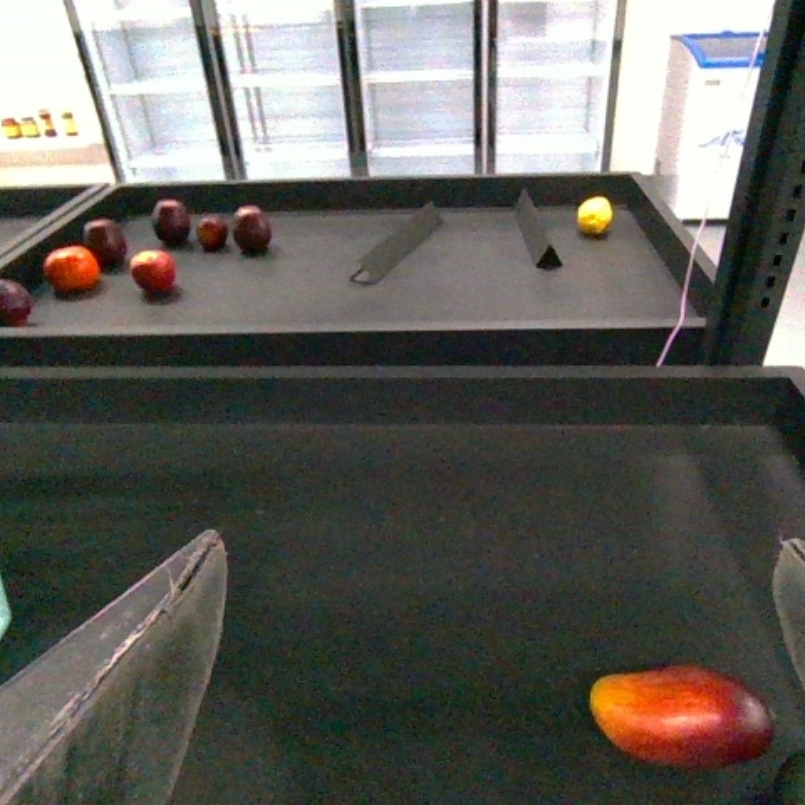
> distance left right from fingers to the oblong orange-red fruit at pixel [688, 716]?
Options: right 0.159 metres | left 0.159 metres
right 0.159 metres
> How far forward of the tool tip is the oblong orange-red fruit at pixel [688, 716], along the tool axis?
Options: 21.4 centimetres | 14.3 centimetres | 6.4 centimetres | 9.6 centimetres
21.4 centimetres
